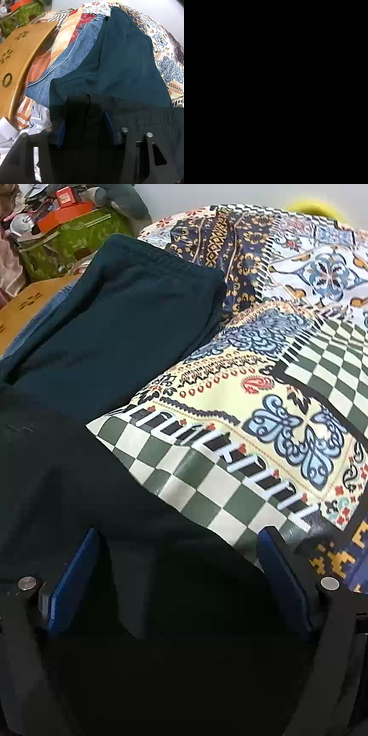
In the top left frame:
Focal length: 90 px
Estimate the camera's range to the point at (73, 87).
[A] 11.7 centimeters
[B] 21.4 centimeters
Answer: A
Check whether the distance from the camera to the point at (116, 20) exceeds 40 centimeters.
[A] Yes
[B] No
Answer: B
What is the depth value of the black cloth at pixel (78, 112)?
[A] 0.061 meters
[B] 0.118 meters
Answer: B
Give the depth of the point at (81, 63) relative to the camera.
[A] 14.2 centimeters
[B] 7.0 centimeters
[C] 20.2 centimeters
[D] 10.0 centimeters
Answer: A
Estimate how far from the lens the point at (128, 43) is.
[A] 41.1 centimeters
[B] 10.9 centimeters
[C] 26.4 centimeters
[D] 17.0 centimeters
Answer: D
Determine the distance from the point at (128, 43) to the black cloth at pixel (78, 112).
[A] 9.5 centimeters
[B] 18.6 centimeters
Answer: B
